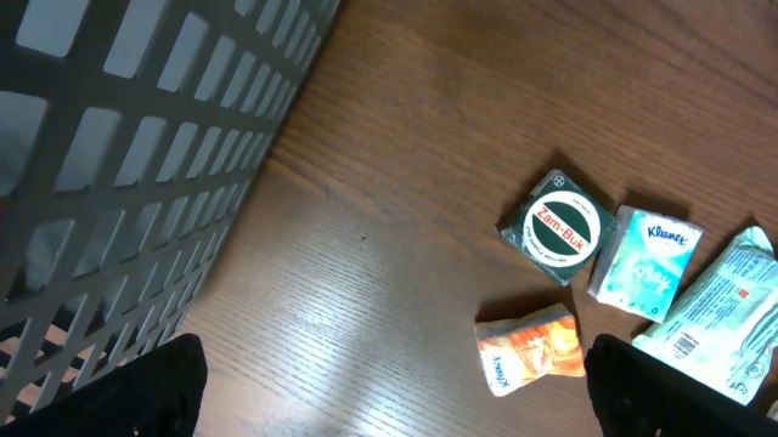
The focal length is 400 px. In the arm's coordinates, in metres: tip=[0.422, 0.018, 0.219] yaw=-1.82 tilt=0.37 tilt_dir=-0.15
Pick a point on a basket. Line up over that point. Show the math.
Basket: pixel (146, 121)
Where the gripper would land: (401, 235)
Offset right in the image ≈ -0.083 m
Offset up in the image ≈ 0.062 m
Image right, in the arm's axes = (cos(yaw), sin(yaw)) = (cos(-1.82), sin(-1.82)) = (-0.247, -0.969)
Image up, in the arm's axes = (-sin(yaw), cos(yaw)) = (0.969, -0.247)
Move = offset right × image right + offset up × image up = -0.083 × (-0.247, -0.969) + 0.062 × (0.969, -0.247) = (0.081, 0.065) m
Target = tip + move = (0.422, 0.018) + (0.081, 0.065) = (0.503, 0.083) m
Length of the move = √(0.081² + 0.065²) = 0.104 m
Lined up before moving (within 0.02 m)? 0.104 ≥ 0.02, so no
